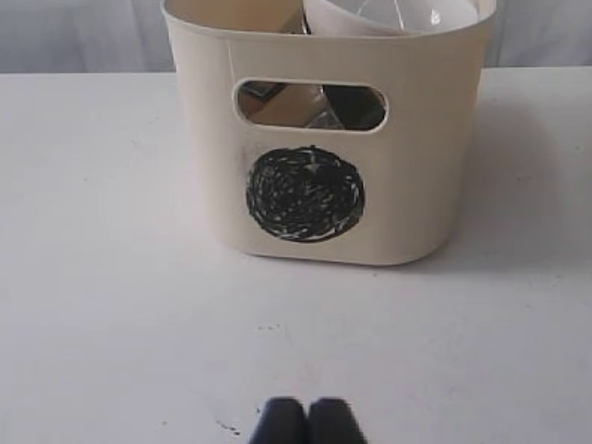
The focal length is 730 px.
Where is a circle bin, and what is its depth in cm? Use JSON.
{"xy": [370, 198], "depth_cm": 40.2}
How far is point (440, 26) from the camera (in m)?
0.466
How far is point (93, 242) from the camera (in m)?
0.469
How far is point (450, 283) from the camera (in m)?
0.426
